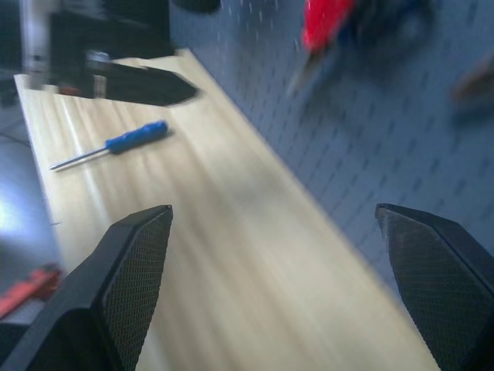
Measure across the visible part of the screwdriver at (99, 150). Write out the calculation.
Physical span ≈ 15.5 cm
Endpoints: (50, 169), (167, 126)
Span in pixels = √((167 − 50)² + (169 − 126)²) = 125 px
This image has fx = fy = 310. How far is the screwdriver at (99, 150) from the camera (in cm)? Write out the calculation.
Distance from the camera = focal length × physical span ÷ span in pixels = 310 × 15.5 ÷ 125 = 38.4 cm
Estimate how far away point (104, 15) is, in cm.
18.7
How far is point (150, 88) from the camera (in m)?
0.207
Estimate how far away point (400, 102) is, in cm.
24.0
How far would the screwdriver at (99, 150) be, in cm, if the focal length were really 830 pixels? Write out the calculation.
Distance from the camera = focal length × physical span ÷ span in pixels = 830 × 15.5 ÷ 125 = 102.9 cm
